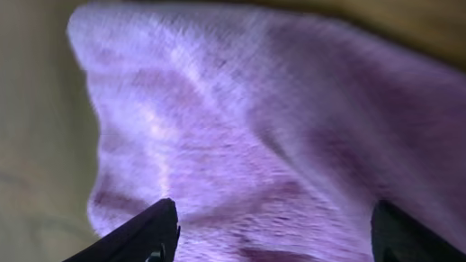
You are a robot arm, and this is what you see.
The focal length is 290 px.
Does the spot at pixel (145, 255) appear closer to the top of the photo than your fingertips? no
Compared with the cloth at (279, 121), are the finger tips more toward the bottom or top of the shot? bottom
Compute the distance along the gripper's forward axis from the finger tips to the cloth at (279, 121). 65 mm
